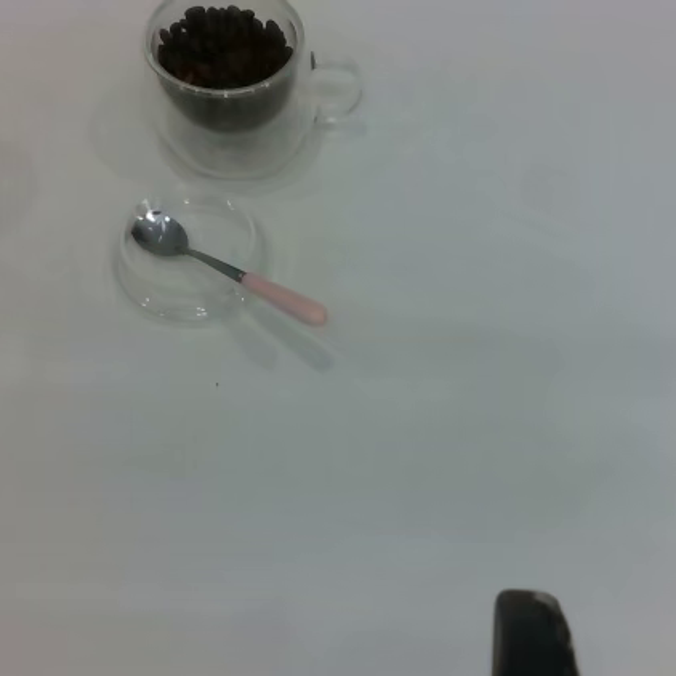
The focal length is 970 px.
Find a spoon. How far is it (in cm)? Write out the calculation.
Location: (159, 233)
Edge pixels: (137, 221), (317, 326)
Apparent size = √((317 − 137)² + (326 − 221)²) = 208 px
Real size ≈ 12.2 cm
Distance from the camera = focal length × real size / apparent size = 970 × 12.2 / 208 = 56.9 cm
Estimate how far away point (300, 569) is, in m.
0.466
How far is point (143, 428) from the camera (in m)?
0.498
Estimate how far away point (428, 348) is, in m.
0.526
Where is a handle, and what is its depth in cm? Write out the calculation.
Location: (313, 313)
Edge pixels: (242, 278), (325, 319)
Apparent size = √((325 − 242)² + (319 − 278)²) = 93 px
Real size ≈ 5.3 cm
Distance from the camera = focal length × real size / apparent size = 970 × 5.3 / 93 = 55.3 cm
